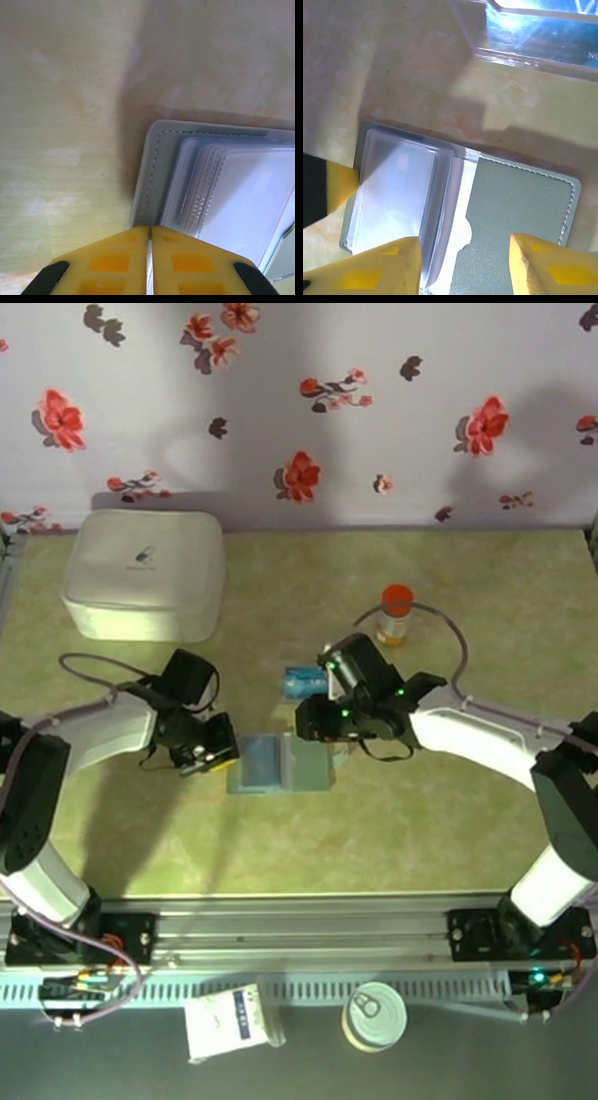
Quick one: how much further out is the point at <468, 207> than the blue plastic card at <572, 20>?
Options: 0.013 m | 0.047 m | 0.025 m
0.047 m
In terms of distance from the camera, by what margin does the point at <328, 146> exceed the flat grey-blue bifold card holder at <522, 211>?
Options: 0.127 m | 0.088 m
0.088 m
Find the depth of the point at <316, 152>.
Options: 0.247 m | 0.960 m | 0.487 m
0.247 m
please estimate depth for the point at <491, 38>
Options: 0.155 m | 0.301 m | 0.041 m | 0.080 m
0.155 m
camera to the point at <544, 265> distance pls
Options: 0.033 m | 0.069 m
0.069 m
How far do you reckon the blue plastic card at <572, 20> is from the flat grey-blue bifold card holder at <522, 211>?
Options: 0.208 m | 0.099 m
0.099 m
distance camera the point at <584, 273>
Options: 0.036 m | 0.069 m
0.069 m
How far from the camera would you say the point at <328, 92> is?
Options: 0.239 m | 0.120 m | 0.060 m
0.239 m
